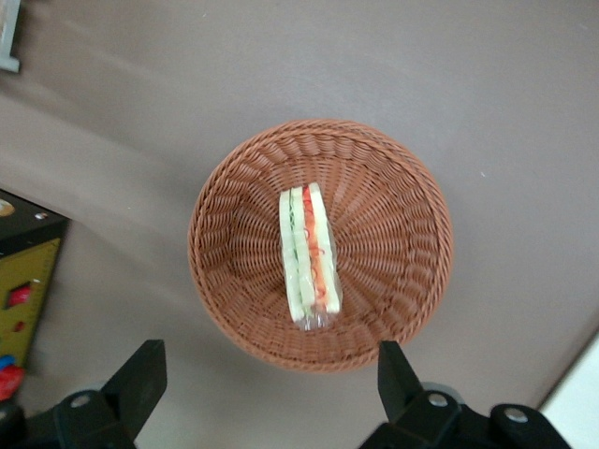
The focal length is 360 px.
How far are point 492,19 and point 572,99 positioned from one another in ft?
0.42

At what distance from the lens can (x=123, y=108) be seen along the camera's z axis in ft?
1.40

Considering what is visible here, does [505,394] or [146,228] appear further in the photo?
[505,394]

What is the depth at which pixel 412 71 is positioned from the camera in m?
0.41

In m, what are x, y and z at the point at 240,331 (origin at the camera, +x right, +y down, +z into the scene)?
(-0.074, 0.122, 0.433)

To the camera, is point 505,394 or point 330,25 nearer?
point 330,25

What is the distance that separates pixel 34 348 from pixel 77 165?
271 millimetres

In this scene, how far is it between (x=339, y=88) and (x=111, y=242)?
34.2 centimetres

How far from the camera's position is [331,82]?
1.351ft

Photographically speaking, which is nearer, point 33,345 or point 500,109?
point 500,109

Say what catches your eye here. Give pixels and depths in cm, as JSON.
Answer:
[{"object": "basket", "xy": [412, 291], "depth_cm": 43.0}, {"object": "sandwich", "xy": [311, 255], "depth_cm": 36.2}]

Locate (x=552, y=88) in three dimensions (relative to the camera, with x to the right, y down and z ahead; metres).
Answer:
(0.281, -0.158, 0.405)

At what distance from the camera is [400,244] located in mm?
438

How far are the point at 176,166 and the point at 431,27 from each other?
331 millimetres

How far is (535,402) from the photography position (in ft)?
1.62

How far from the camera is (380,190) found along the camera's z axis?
16.75 inches

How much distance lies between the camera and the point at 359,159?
41.2cm

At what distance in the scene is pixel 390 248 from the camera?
438mm
